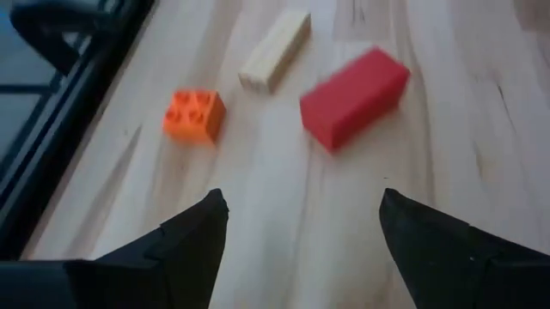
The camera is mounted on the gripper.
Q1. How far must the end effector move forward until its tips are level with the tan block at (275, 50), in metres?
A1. approximately 0.124 m

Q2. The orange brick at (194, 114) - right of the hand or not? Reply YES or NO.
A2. NO

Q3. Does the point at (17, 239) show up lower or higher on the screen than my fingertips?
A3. lower

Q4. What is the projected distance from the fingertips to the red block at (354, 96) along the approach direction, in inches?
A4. approximately 2.5 in

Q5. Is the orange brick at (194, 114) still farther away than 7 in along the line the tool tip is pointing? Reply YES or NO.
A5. NO

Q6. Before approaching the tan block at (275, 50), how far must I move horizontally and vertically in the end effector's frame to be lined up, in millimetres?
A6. left 12 mm; up 60 mm

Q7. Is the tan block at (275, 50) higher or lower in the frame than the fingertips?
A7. higher

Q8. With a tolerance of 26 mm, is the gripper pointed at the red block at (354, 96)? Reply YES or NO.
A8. NO

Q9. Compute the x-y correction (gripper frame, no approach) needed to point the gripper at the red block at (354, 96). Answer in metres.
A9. right 0.033 m; up 0.034 m

